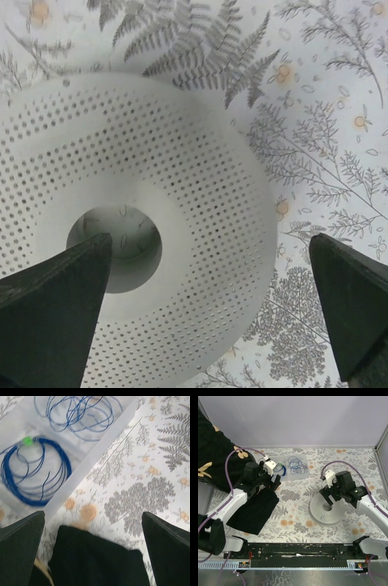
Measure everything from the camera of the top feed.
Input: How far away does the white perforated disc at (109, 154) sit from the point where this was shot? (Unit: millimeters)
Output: around 195 millimeters
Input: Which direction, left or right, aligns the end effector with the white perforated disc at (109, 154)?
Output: left
